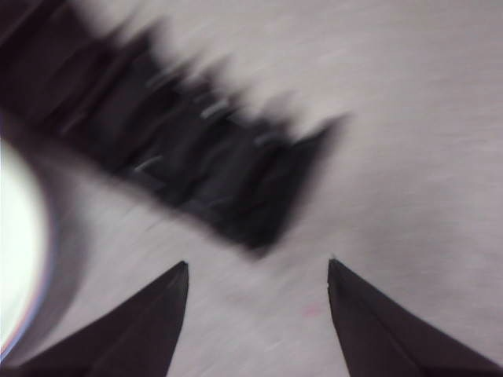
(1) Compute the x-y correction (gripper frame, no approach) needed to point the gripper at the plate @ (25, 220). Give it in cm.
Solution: The gripper should go 18.5 centimetres left and 5.4 centimetres down.
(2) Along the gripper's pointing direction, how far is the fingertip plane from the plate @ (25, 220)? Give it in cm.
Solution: 15.0 centimetres.
